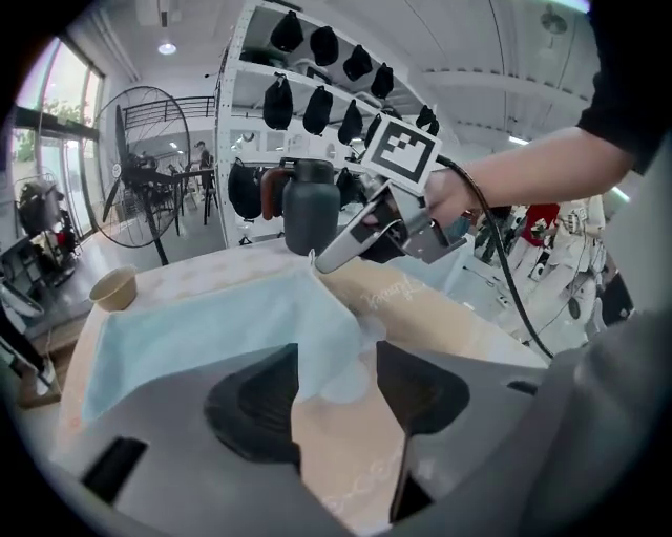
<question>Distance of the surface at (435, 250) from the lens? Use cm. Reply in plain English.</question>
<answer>Relative to the camera, the surface at (435, 250) sits at a depth of 16.3 cm.</answer>
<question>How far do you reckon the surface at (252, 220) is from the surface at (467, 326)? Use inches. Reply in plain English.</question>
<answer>The surface at (252, 220) and the surface at (467, 326) are 34.7 in apart.</answer>
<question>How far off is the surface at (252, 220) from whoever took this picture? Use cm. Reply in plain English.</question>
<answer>Measured from the camera, the surface at (252, 220) is 71.4 cm away.</answer>
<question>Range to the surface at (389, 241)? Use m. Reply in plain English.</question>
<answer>The surface at (389, 241) appears at a camera distance of 0.201 m.</answer>
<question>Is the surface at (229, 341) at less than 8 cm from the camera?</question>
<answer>No.</answer>
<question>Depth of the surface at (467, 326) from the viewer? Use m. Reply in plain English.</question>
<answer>The distance between the lens and the surface at (467, 326) is 0.226 m.</answer>
